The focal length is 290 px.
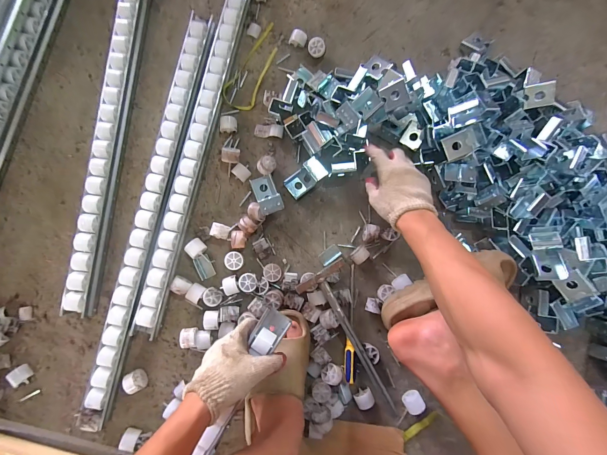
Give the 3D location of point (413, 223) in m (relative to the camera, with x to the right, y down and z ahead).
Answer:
(0.165, -0.005, 0.429)

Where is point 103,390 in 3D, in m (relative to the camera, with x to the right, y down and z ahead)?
(-0.354, 0.288, 0.505)

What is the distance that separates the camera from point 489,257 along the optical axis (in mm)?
502

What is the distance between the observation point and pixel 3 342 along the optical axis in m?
0.534

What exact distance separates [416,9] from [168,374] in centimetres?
93.5

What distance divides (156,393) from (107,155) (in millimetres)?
463

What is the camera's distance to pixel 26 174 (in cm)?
56.2

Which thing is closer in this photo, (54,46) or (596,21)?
(54,46)

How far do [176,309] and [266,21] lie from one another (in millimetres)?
634

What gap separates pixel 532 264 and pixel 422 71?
1.487ft

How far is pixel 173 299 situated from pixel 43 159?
380 mm

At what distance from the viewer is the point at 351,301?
0.560m

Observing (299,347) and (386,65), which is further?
(386,65)

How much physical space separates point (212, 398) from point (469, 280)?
0.336 metres

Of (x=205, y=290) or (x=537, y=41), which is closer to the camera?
(x=205, y=290)

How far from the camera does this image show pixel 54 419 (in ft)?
1.743

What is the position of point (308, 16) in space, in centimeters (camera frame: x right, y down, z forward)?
(1.1, -46.3, 62.4)

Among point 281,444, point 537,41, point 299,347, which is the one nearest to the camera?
point 281,444

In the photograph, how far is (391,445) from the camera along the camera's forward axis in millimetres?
533

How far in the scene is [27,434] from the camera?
53.3 centimetres

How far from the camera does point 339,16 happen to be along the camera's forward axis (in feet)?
2.077

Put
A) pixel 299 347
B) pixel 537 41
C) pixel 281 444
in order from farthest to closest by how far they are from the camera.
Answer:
pixel 537 41 > pixel 299 347 > pixel 281 444

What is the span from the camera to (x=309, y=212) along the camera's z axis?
584 millimetres
